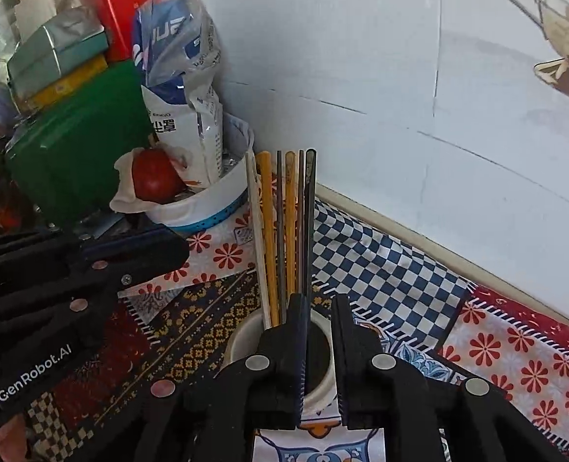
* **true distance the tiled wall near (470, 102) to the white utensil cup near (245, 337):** 0.258 m
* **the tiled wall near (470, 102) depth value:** 0.178 m
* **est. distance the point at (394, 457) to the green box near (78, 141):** 0.505 m
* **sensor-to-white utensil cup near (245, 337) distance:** 0.240 m
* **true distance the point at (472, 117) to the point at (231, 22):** 0.287 m
